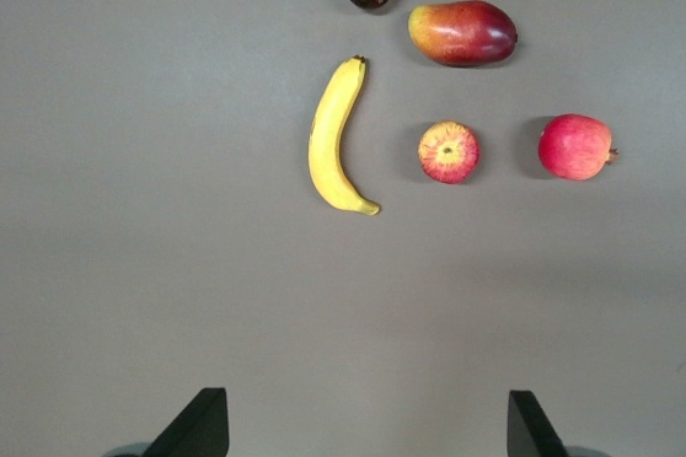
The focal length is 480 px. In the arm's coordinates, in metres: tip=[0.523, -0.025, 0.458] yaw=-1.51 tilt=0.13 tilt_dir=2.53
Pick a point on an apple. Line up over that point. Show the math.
Apple: pixel (450, 154)
Where the gripper would land: (418, 215)
Gap right in the picture ≈ 0.040 m
Gap up in the picture ≈ 0.080 m
Picture right, in the arm's axes = (cos(yaw), sin(yaw)) = (cos(-1.51), sin(-1.51)) = (0.061, -0.998)
Picture up, in the arm's axes = (-sin(yaw), cos(yaw)) = (0.998, 0.061)
Move = gap right × picture right + gap up × picture up = 0.040 × (0.061, -0.998) + 0.080 × (0.998, 0.061) = (0.082, -0.035) m
Goal = tip + move = (0.523, -0.025) + (0.082, -0.035) = (0.605, -0.060) m
Distance to move = √(0.082² + (-0.035)²) = 0.089 m
Already lined up (within 0.02 m)? 0.089 ≥ 0.02, so no
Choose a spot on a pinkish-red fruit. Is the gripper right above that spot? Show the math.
Pinkish-red fruit: pixel (574, 146)
Where the gripper would land: (418, 215)
Gap right in the picture ≈ 0.175 m
Gap up in the picture ≈ 0.086 m
Picture right, in the arm's axes = (cos(yaw), sin(yaw)) = (cos(-1.51), sin(-1.51)) = (0.061, -0.998)
Picture up, in the arm's axes = (-sin(yaw), cos(yaw)) = (0.998, 0.061)
Move = gap right × picture right + gap up × picture up = 0.175 × (0.061, -0.998) + 0.086 × (0.998, 0.061) = (0.097, -0.169) m
Goal = tip + move = (0.523, -0.025) + (0.097, -0.169) = (0.620, -0.194) m
Distance to move = √(0.097² + (-0.169)²) = 0.195 m
Lined up (within 0.02 m)? 0.195 ≥ 0.02, so no
